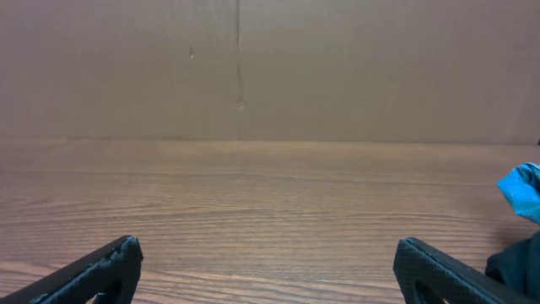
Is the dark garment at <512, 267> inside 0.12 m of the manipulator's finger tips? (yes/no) no
